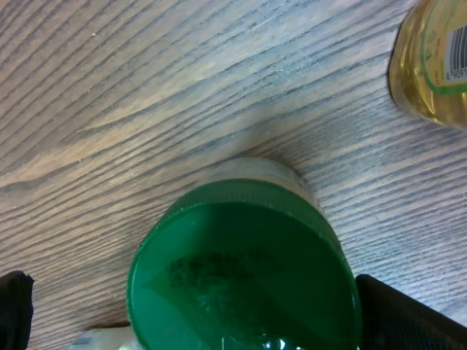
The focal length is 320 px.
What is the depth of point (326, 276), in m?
0.08
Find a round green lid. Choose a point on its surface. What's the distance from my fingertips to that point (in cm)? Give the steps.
Where the fingertips would meet: at (197, 289), depth ≈ 9.5 cm
Round green lid: at (245, 262), depth ≈ 8.3 cm
Ahead = object depth - fingertip depth = 8.3 - 9.5 = -1.2 cm
Right of the fingertips ≈ 1.3 cm
Down from the fingertips ≈ -1.1 cm
Distance = √(ahead² + right² + down²) = √((-1.2)² + 1.3² + (-1.1)²) = 2.1 cm
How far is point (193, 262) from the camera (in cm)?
8.6
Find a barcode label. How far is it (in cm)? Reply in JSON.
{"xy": [460, 58], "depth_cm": 9.4}
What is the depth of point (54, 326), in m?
0.21
